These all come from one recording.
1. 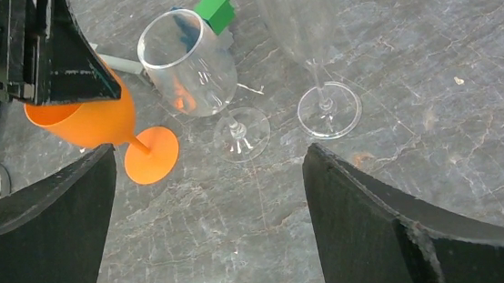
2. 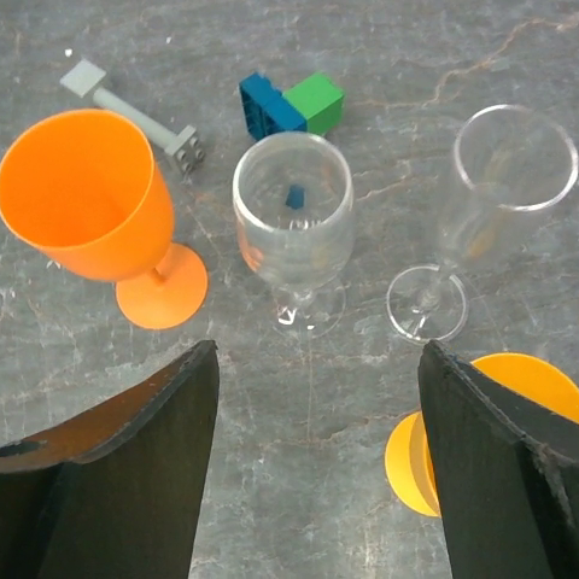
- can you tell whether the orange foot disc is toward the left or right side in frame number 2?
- left
